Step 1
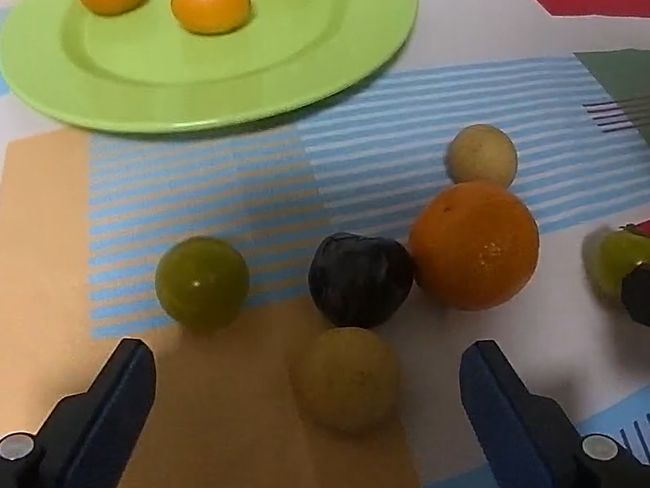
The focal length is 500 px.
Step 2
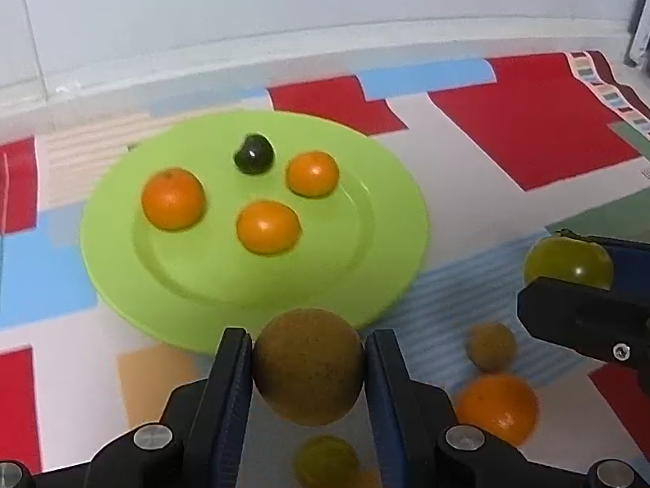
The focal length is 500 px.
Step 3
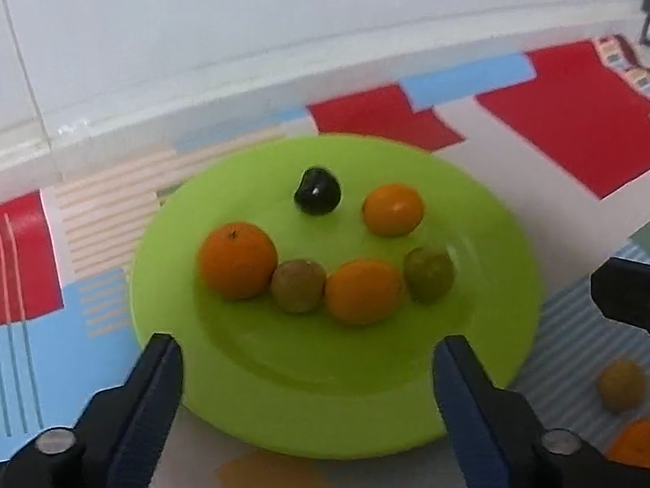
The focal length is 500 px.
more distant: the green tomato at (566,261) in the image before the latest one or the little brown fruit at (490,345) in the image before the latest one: the little brown fruit
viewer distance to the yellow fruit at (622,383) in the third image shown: 7.8 in
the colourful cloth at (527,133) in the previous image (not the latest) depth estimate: 16.8 in
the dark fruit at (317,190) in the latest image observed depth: 11.6 in
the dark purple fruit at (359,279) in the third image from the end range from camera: 5.4 in
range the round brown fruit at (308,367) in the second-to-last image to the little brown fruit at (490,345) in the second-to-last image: 6.5 in
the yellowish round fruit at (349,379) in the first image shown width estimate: 1.1 in
